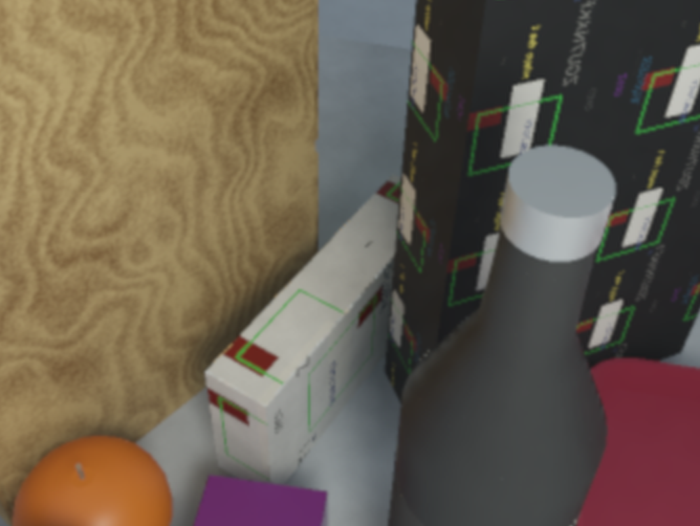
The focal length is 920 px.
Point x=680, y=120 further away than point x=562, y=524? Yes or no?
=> yes
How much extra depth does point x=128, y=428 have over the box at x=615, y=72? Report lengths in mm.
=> 152
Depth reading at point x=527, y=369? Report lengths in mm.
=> 289
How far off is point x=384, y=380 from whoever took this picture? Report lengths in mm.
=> 572
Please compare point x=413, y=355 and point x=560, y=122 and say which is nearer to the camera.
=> point x=560, y=122
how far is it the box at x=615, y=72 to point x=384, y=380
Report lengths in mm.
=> 265
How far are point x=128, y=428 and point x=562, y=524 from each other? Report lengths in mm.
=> 278
